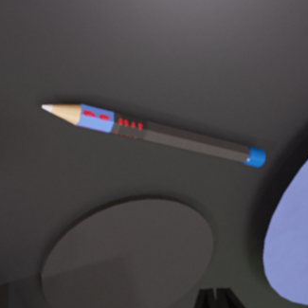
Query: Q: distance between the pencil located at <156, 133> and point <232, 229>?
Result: 9.3 cm.
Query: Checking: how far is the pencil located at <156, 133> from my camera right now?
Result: 16.4 cm.
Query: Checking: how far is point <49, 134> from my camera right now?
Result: 16.0 cm.
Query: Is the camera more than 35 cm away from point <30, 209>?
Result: No.
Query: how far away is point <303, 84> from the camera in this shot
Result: 18.5 cm.
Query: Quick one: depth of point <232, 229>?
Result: 22.7 cm.
